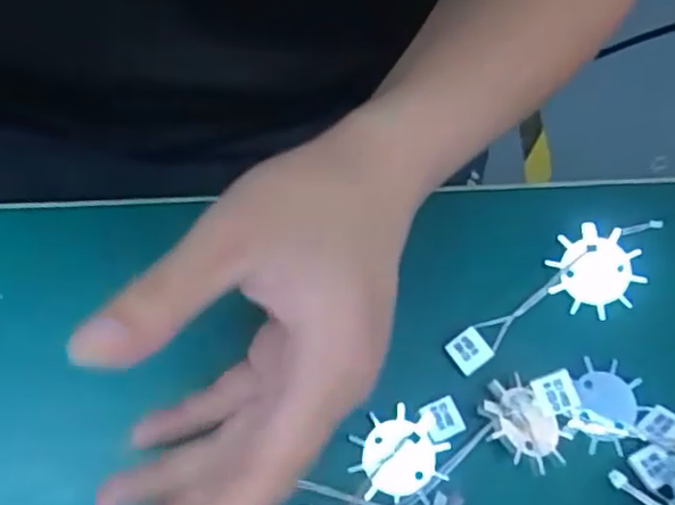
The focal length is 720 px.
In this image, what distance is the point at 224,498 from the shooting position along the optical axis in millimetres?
218

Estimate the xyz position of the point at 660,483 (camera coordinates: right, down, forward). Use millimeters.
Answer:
(132, 94, 293)

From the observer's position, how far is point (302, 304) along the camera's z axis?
23.0 centimetres

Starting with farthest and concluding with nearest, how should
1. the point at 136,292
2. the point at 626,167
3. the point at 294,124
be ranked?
the point at 626,167 → the point at 294,124 → the point at 136,292

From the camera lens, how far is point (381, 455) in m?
0.293

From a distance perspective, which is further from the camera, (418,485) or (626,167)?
(626,167)

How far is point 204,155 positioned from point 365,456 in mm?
239

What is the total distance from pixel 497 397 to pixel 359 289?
0.101 meters

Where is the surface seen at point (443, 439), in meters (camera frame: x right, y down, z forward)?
(0.044, 0.077, 0.297)

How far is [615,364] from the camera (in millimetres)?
313

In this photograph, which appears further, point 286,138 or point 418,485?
point 286,138

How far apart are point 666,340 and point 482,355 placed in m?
0.089

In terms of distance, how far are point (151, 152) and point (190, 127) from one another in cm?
3.0

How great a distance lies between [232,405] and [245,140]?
8.62 inches

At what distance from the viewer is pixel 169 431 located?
0.270 meters

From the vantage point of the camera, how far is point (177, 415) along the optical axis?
0.900ft

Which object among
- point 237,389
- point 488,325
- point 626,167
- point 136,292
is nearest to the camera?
point 136,292

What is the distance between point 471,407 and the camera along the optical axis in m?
0.299

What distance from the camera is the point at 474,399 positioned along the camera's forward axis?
0.301 metres

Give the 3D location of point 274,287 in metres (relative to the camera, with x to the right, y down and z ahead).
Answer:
(-0.020, 0.011, 0.234)

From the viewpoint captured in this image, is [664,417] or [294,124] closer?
[664,417]

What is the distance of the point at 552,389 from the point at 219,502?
0.141 meters

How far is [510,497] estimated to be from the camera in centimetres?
30.3
